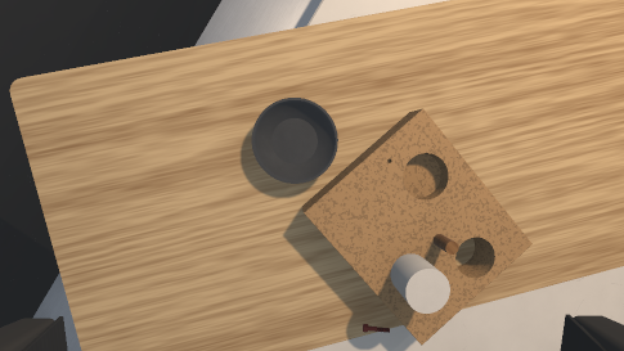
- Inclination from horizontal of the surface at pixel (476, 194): 0 deg
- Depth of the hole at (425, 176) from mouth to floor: 20mm
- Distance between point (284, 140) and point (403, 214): 138mm
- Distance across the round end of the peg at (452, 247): 12mm
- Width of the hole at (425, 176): 45mm
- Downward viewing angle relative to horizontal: 84 deg
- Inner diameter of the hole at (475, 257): 41mm
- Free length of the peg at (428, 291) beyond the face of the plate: 51mm
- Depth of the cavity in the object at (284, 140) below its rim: 21mm
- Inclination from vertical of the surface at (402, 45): 90 deg
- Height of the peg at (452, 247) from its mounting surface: 33mm
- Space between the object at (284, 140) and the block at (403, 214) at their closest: 14mm
